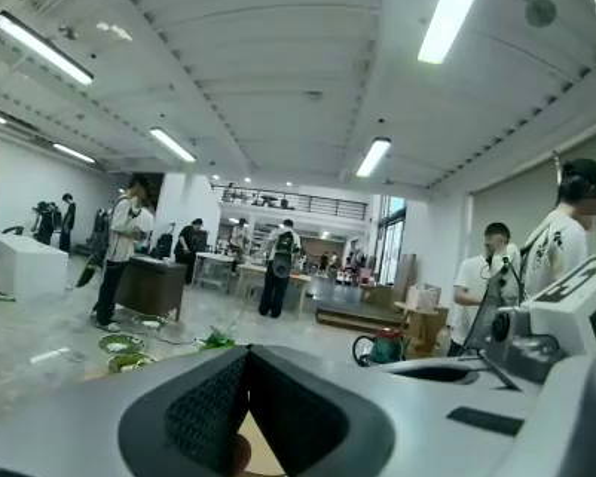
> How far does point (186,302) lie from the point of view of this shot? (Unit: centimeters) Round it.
about 329 cm
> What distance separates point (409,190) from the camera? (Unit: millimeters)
about 4474 mm
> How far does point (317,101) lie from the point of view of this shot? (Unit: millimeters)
about 2336 mm
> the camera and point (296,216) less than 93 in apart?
no
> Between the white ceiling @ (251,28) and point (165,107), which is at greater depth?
point (165,107)
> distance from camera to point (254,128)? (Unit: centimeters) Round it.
about 304 cm
